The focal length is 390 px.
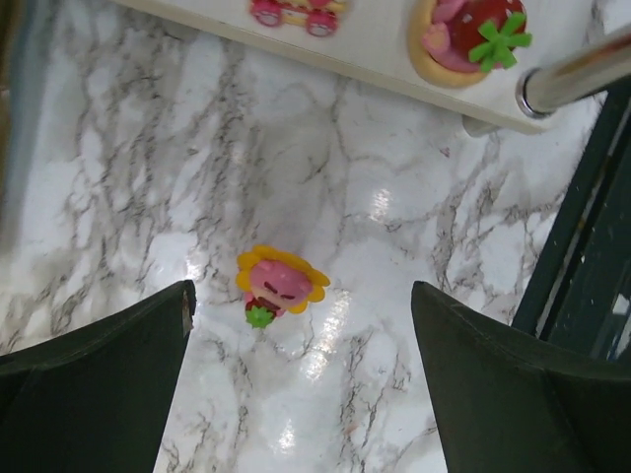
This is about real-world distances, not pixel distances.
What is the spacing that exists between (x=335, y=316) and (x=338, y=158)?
0.115m

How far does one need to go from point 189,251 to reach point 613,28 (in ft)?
1.233

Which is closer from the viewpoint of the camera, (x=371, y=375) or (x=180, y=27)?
(x=180, y=27)

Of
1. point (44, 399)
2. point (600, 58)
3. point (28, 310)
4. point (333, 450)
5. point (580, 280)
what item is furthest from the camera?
point (580, 280)

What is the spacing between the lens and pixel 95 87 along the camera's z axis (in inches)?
9.77

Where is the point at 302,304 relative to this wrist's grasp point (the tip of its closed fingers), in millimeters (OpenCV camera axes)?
(-4, 22, 96)

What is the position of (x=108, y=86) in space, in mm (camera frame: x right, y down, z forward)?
(-137, -101, 250)

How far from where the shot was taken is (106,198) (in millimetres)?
253

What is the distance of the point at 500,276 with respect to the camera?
0.998 feet

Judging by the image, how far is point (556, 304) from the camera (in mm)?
317

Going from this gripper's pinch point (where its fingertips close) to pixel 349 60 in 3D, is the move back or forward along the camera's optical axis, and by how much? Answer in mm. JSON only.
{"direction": "forward", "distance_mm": 61}

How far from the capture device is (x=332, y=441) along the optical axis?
288 millimetres

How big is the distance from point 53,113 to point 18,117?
21mm

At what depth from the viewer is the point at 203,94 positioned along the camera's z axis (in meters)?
0.260

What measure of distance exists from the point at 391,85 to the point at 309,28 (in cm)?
5.7

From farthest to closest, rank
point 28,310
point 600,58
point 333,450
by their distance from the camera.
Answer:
point 333,450 > point 28,310 > point 600,58

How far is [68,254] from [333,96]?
0.209m

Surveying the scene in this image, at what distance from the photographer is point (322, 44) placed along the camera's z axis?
0.680ft

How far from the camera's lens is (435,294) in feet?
0.410

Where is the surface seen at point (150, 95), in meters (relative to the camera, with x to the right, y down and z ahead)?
(-0.111, -0.097, 0.254)

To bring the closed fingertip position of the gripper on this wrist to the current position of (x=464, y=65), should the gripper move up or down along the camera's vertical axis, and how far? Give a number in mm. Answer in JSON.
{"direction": "up", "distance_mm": 109}

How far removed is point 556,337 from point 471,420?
0.909 ft

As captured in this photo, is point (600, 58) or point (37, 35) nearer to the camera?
point (600, 58)

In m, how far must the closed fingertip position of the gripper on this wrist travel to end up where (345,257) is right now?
0.136

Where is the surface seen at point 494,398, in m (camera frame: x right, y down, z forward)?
(0.037, 0.033, 0.081)

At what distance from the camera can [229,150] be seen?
0.868 feet

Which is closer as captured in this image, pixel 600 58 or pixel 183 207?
pixel 600 58
